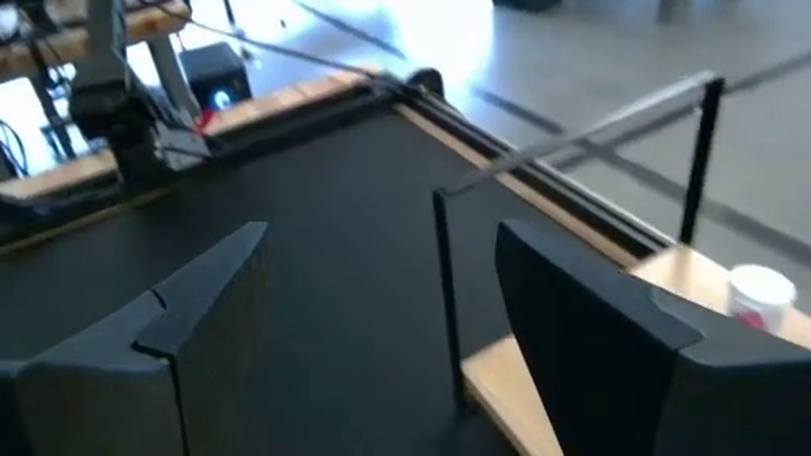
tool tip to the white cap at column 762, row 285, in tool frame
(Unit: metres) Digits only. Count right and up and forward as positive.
(0.201, -0.097, 0.132)
